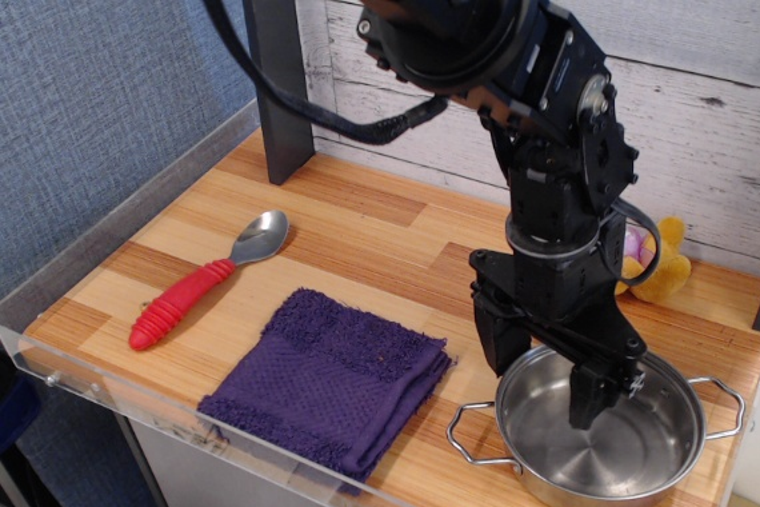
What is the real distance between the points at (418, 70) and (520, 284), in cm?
15.5
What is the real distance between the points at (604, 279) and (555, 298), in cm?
3.4
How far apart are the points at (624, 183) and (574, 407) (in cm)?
11.3
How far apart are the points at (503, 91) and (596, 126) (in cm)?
5.1
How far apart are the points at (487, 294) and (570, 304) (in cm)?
5.3
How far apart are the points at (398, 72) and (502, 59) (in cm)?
5.8
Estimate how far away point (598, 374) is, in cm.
36.2
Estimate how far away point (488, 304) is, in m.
0.401
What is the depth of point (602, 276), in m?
0.372
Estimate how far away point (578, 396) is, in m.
0.381
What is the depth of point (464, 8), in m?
0.216
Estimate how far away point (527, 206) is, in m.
0.332
